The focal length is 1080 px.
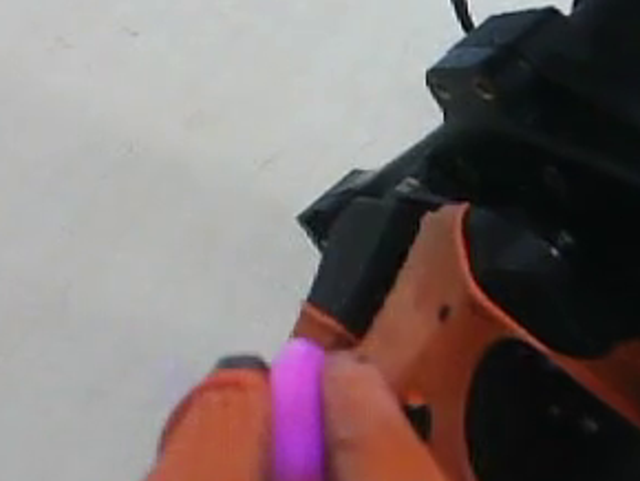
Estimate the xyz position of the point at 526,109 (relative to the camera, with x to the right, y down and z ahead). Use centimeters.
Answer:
(3.4, -2.2, 18.1)

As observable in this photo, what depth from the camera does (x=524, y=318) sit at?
0.175 m

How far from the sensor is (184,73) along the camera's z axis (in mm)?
494

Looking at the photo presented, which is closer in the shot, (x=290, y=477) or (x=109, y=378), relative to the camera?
(x=290, y=477)

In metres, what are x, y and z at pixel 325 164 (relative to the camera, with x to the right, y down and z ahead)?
(0.002, -0.034, 0.480)

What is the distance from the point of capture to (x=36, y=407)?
1.227 ft

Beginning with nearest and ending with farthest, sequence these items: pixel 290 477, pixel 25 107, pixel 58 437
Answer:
pixel 290 477 → pixel 58 437 → pixel 25 107

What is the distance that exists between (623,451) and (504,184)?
0.048 metres

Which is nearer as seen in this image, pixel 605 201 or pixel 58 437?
pixel 605 201

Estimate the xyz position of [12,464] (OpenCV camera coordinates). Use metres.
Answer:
(-0.100, 0.072, 0.360)

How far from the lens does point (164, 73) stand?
49.1 centimetres

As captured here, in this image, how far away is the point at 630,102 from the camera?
0.574ft

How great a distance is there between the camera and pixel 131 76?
1.591 feet

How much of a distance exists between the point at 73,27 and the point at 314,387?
42.1cm

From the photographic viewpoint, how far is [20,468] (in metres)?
0.360

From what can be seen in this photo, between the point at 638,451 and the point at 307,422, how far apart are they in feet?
0.341

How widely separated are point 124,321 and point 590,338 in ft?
0.846

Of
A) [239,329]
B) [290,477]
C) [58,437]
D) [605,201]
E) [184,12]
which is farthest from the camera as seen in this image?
[184,12]

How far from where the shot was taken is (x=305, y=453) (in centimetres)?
9.6

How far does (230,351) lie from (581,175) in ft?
0.826

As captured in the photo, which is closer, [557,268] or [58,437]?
[557,268]

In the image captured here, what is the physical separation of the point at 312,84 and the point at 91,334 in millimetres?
176

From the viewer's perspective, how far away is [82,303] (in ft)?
1.329
